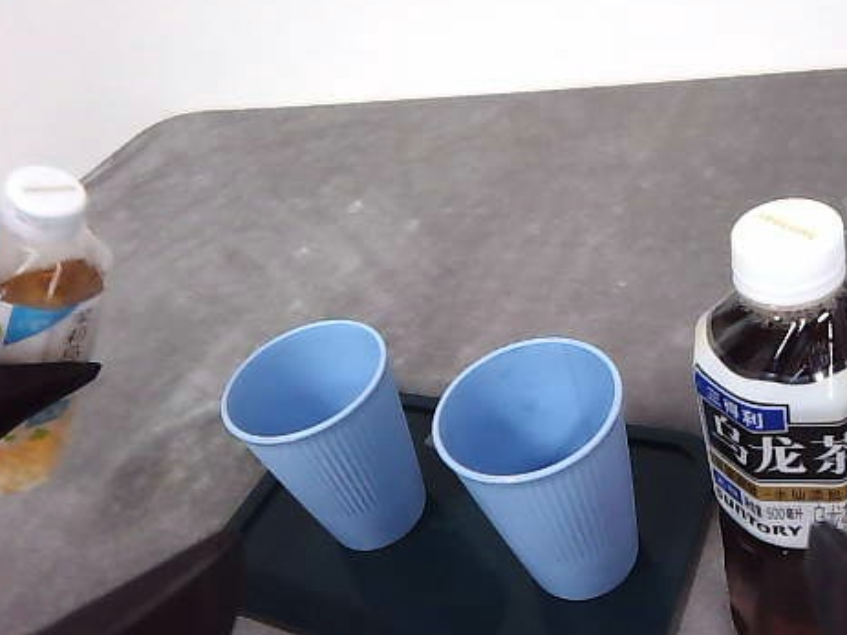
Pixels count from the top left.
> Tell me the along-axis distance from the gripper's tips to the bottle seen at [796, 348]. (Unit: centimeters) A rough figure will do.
11 cm
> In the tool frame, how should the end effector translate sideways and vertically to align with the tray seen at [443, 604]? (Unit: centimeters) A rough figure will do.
4 cm left, 18 cm down
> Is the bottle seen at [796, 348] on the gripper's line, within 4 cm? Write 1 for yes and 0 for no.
0
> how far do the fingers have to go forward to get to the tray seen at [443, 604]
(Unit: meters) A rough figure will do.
0.22 m
